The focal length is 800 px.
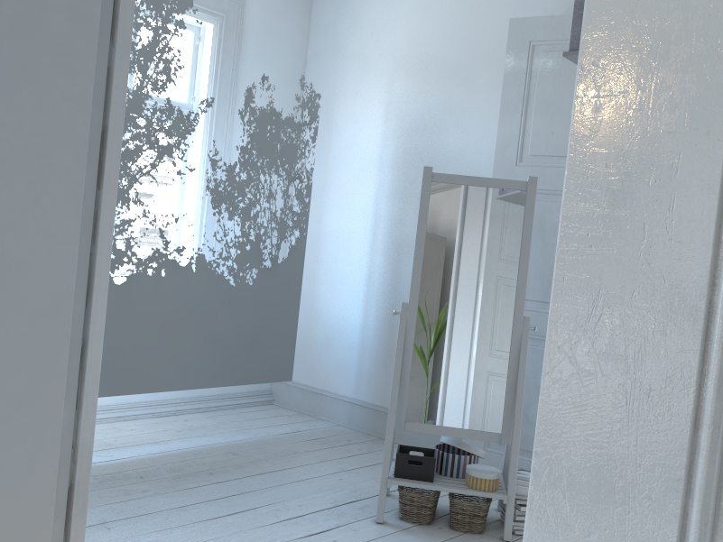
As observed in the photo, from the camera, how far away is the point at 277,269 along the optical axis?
4.59 m

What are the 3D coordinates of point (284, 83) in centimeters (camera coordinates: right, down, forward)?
(-50, -122, 519)

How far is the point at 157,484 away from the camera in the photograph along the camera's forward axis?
3459 millimetres

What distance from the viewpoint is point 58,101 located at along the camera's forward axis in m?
1.64

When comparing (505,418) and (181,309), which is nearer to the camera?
(505,418)

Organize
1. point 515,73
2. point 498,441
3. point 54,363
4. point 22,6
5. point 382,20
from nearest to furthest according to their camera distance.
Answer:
point 22,6
point 54,363
point 498,441
point 515,73
point 382,20

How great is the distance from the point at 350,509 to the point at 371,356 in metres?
1.51

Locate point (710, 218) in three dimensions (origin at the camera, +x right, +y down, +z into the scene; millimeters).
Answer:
(248, -37, 571)

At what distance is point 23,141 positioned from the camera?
1.60 metres

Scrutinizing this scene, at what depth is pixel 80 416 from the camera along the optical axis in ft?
5.79

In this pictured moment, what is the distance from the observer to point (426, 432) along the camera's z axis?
339cm

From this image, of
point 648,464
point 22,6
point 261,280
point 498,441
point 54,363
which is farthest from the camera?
point 261,280

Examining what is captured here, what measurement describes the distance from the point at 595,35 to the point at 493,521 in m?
3.11

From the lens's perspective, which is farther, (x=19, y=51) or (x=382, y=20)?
(x=382, y=20)

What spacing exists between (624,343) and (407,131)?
4207mm

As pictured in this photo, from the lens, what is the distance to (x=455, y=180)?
11.3 feet

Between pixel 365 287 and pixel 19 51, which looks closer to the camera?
pixel 19 51

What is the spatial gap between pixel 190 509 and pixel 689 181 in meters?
2.96

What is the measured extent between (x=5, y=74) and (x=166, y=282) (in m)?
2.52

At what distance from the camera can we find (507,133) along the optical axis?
4.06m

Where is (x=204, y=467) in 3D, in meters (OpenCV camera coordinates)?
(-0.74, 0.93, 3.77)

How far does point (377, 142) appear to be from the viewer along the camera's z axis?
4.87 metres

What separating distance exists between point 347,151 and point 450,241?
1.77 meters
